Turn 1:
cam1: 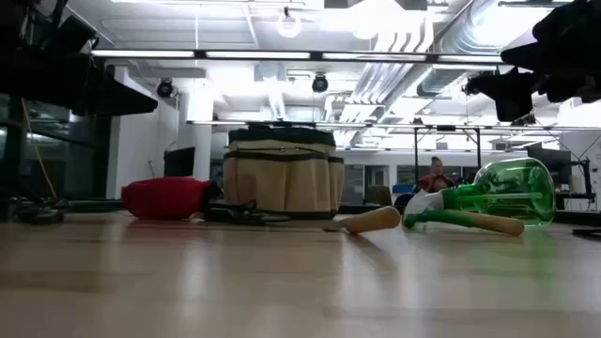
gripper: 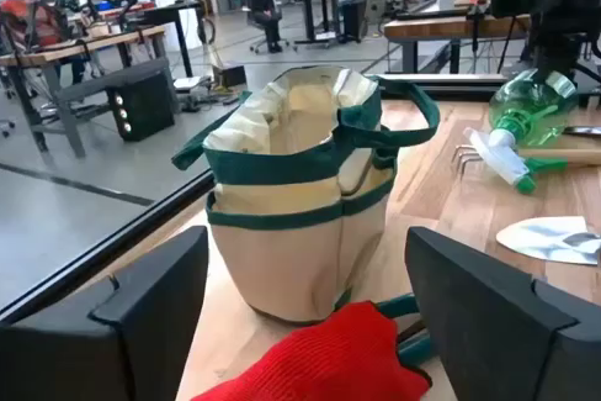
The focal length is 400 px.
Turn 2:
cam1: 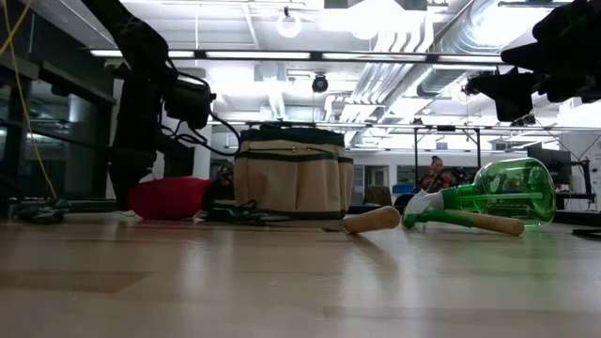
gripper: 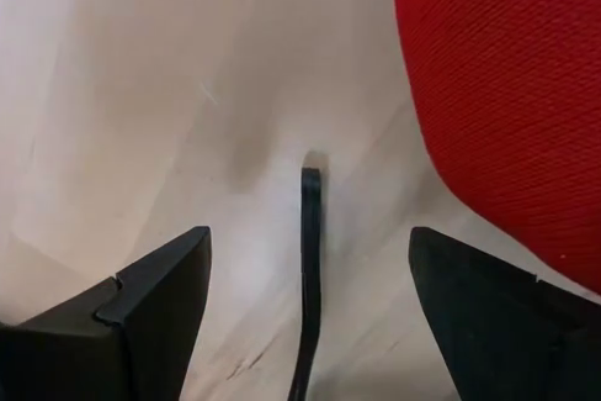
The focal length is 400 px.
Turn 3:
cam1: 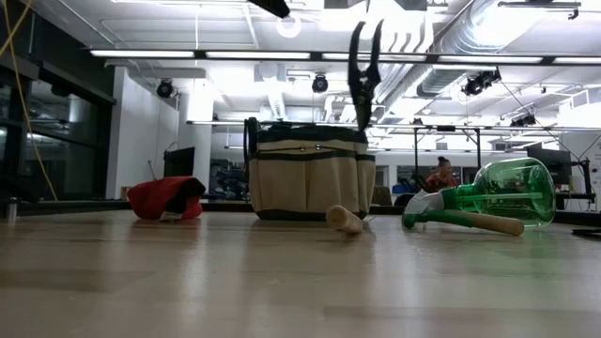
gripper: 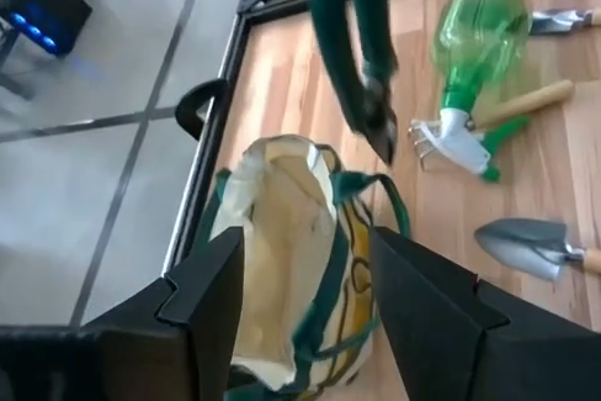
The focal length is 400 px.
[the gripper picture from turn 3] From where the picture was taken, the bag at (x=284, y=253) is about 299 mm away.
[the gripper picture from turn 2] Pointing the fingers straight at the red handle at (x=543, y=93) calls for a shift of 29 mm right and 48 mm up.
